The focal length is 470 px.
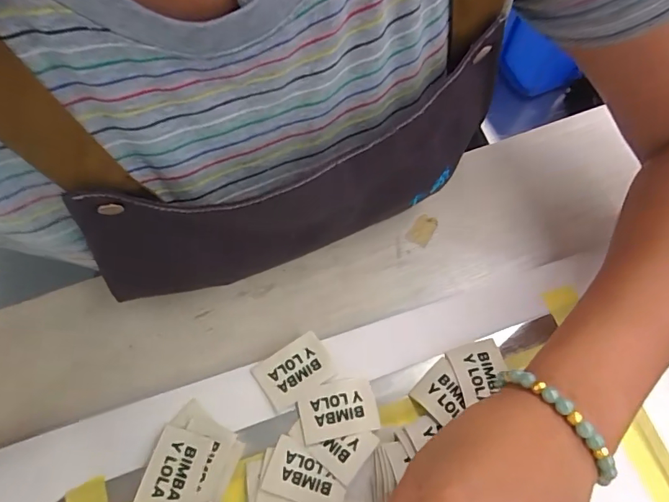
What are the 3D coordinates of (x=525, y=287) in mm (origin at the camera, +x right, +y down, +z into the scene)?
(137, 26, 336)

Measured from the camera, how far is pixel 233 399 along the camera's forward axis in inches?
11.89

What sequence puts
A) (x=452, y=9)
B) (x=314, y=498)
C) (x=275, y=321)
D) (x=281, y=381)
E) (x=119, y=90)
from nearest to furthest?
(x=119, y=90), (x=452, y=9), (x=314, y=498), (x=281, y=381), (x=275, y=321)

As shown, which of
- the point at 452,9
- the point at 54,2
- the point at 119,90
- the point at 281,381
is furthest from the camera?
the point at 281,381

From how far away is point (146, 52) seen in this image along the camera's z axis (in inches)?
8.00

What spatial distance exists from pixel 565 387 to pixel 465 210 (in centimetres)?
18.2

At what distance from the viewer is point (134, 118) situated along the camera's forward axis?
21.7cm

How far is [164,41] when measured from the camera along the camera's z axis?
19.5 centimetres

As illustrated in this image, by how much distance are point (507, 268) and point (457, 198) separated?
7.2 centimetres

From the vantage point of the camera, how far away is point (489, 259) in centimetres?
35.6

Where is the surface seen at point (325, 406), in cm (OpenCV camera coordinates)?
(-0.6, 9.9, 29.6)

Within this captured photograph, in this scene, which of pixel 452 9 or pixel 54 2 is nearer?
pixel 54 2

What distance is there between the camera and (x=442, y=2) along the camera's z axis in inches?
9.08

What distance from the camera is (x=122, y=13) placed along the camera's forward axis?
0.18 meters

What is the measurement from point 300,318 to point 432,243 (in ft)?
0.38

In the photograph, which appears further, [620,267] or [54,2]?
[620,267]

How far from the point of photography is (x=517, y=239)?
0.36 metres

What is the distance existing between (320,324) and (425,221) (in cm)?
11.6

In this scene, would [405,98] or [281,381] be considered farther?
[281,381]

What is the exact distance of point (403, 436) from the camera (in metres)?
0.29

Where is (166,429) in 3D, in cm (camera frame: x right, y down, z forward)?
(-10.6, 11.2, 29.3)

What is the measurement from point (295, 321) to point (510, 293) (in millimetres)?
157

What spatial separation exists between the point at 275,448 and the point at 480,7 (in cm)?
27.3
